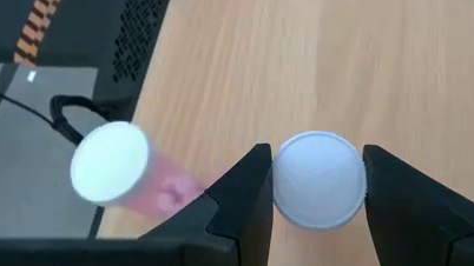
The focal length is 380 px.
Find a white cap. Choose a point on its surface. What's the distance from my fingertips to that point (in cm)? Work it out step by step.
Where the fingertips would meet: pixel (317, 168), depth ≈ 11.0 cm
White cap: pixel (317, 166), depth ≈ 10.4 cm
Ahead = object depth − fingertip depth = 10.4 − 11.0 = -0.6 cm
Right of the fingertips ≈ -0.1 cm
Down from the fingertips ≈ -0.1 cm
Total distance = √(ahead² + right² + down²) = √((-0.6)² + (-0.1)² + (-0.1)²) = 0.6 cm
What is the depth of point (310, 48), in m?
0.199
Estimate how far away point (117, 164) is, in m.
0.120
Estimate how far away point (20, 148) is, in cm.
125.1
